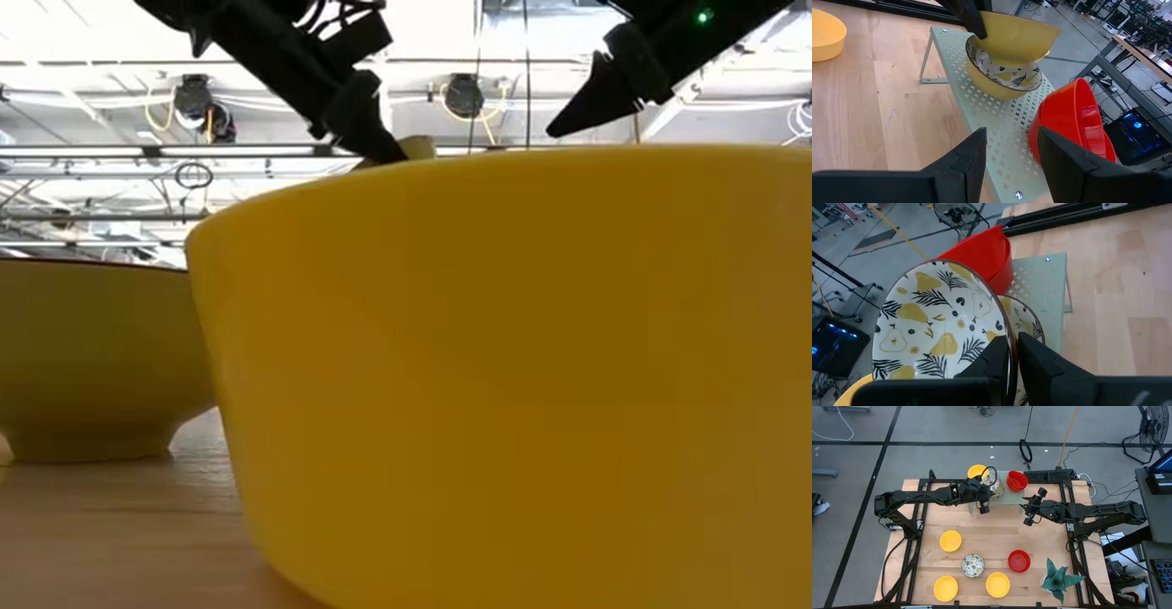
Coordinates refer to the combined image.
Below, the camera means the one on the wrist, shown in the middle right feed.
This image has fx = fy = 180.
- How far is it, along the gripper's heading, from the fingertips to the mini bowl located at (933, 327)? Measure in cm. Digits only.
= 4.8
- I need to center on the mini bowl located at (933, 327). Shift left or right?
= left
